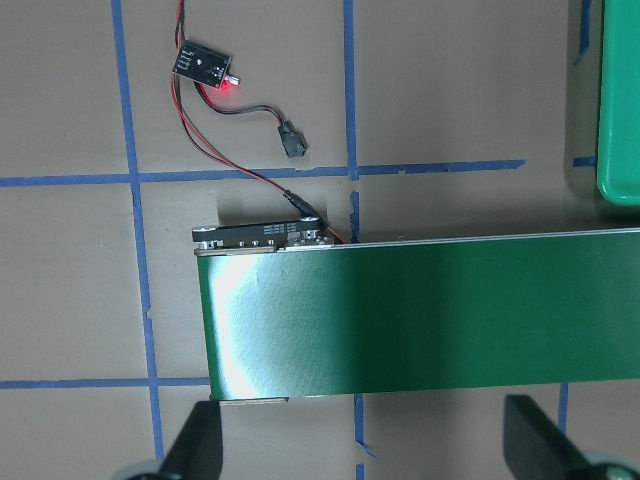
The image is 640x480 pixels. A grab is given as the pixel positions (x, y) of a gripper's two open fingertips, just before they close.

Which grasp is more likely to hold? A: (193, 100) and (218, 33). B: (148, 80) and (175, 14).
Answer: A

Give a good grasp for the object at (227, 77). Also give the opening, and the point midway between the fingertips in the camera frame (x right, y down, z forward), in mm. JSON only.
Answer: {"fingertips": [[202, 95], [218, 42]], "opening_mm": 57, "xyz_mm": [-117, -180, 484]}

